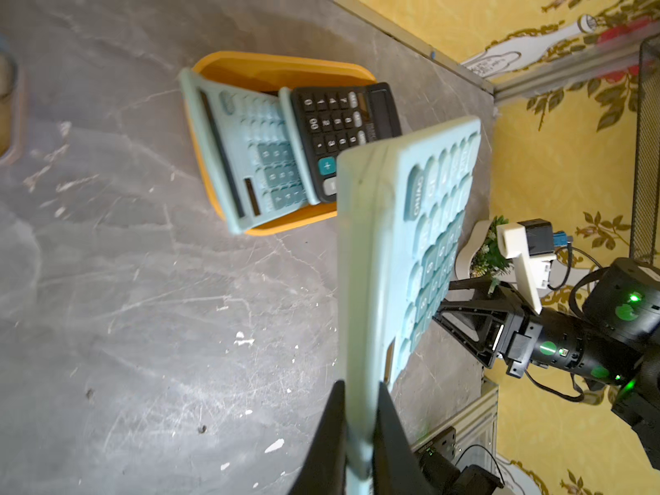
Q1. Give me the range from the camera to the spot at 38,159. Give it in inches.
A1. About 9.9 in from the camera.

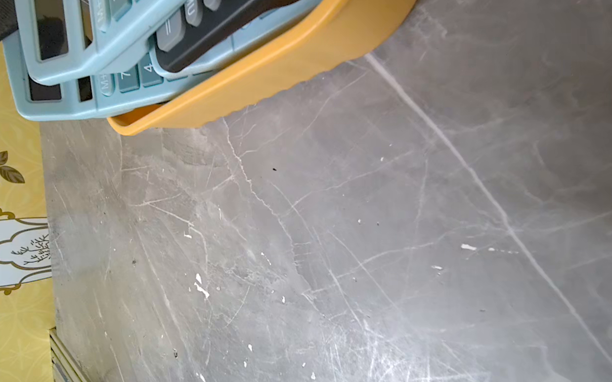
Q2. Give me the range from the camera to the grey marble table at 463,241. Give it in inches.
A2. About 6.5 in from the camera.

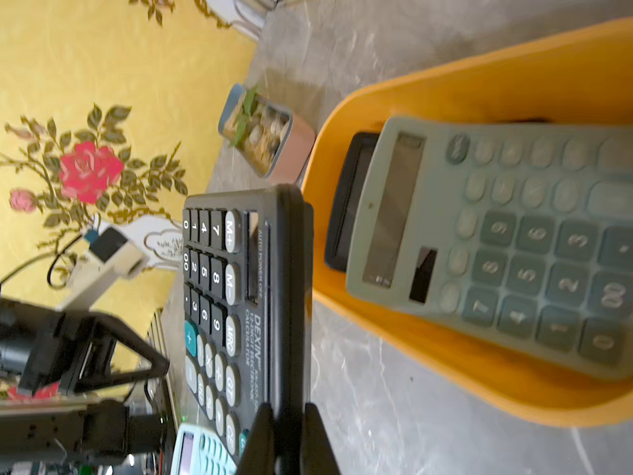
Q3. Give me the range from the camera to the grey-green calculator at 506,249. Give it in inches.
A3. About 7.7 in from the camera.

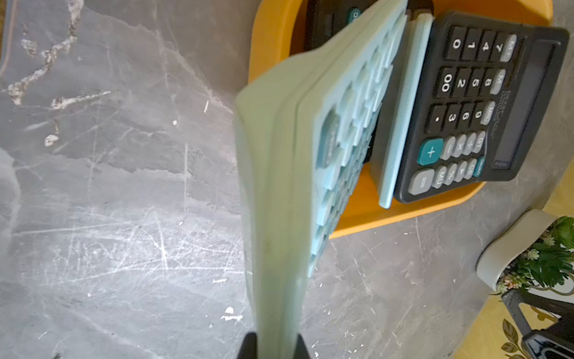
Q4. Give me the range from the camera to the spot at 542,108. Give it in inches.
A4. About 10.5 in from the camera.

